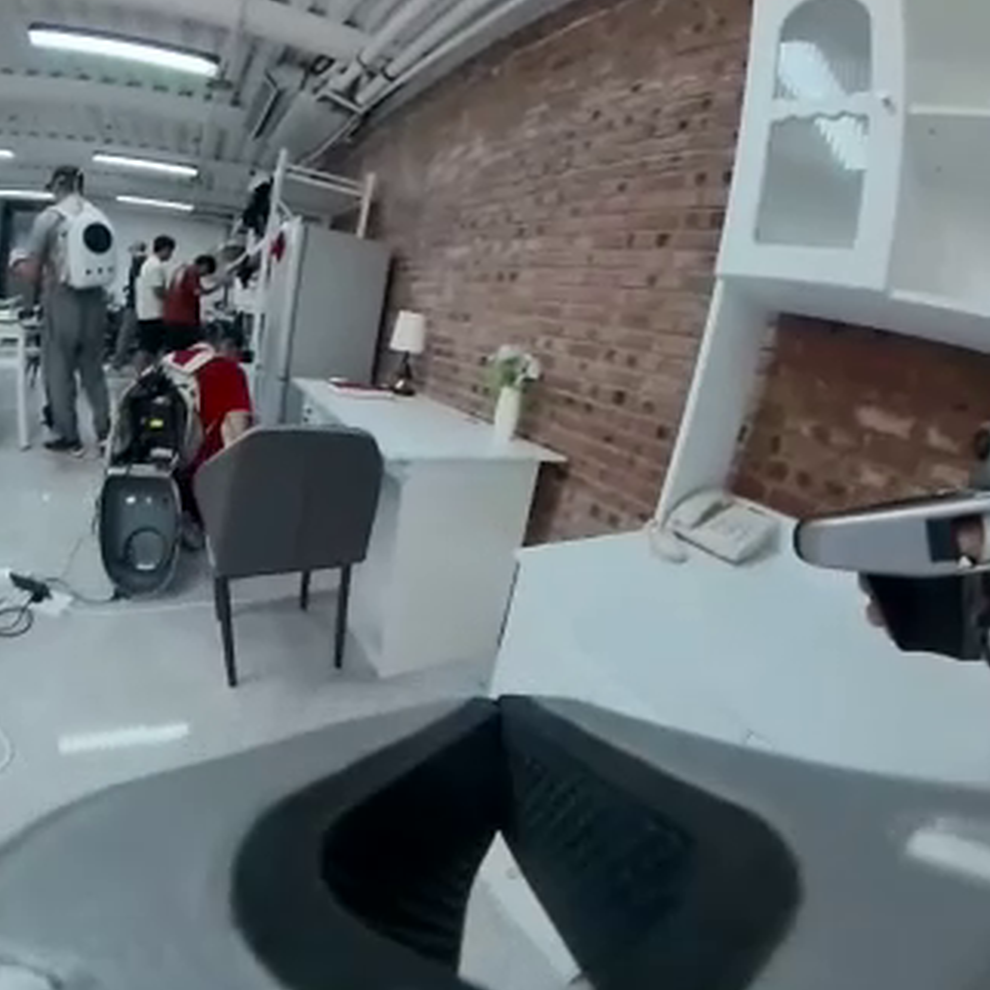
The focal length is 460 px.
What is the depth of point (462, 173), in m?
1.962
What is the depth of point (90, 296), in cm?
242.6
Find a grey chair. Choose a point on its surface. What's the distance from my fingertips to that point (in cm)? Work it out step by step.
Where the fingertips would meet: pixel (532, 687), depth ≈ 11.0 cm
Grey chair: pixel (284, 502), depth ≈ 95.1 cm
Ahead = object depth - fingertip depth = 95.1 - 11.0 = 84.1 cm
Right of the fingertips ≈ -47.4 cm
Down from the fingertips ≈ 0.9 cm
Total distance = √(ahead² + right² + down²) = √(84.1² + (-47.4)² + 0.9²) = 96.5 cm
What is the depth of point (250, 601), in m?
1.523
